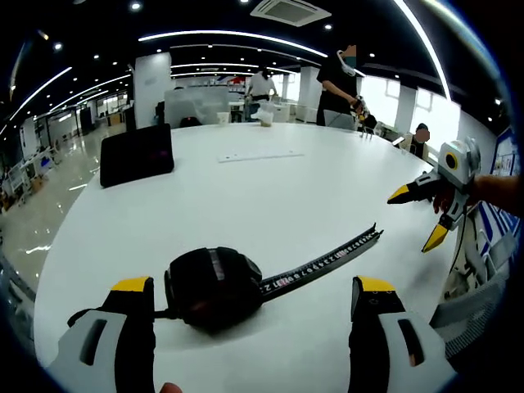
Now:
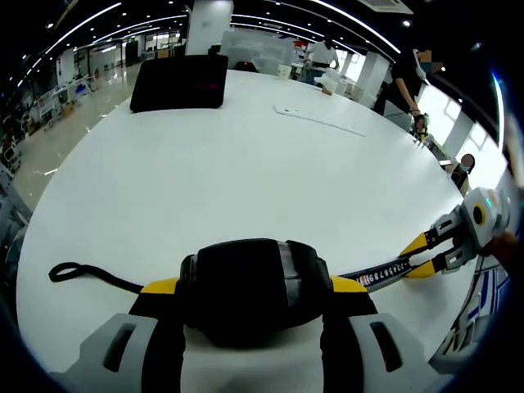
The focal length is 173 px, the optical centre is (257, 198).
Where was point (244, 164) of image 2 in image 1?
[199, 213]
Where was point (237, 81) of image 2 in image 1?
[182, 140]
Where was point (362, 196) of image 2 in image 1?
[302, 207]
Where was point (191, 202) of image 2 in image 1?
[166, 249]
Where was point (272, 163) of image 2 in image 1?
[220, 206]
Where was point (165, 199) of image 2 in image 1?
[148, 251]
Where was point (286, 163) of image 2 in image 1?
[231, 202]
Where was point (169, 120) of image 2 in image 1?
[135, 190]
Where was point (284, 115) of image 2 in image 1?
[227, 162]
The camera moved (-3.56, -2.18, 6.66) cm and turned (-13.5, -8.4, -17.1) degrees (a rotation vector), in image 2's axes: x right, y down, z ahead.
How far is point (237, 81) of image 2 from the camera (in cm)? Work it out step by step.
Same point in image 1: (182, 140)
Lens distortion: too large to triangulate
Depth ≈ 55.9 cm
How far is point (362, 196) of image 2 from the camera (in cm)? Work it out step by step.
Same point in image 1: (302, 207)
Lens distortion: too large to triangulate
Depth ≈ 24.9 cm
